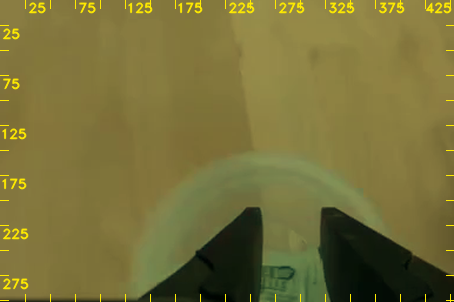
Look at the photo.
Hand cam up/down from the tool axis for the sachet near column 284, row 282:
Down.
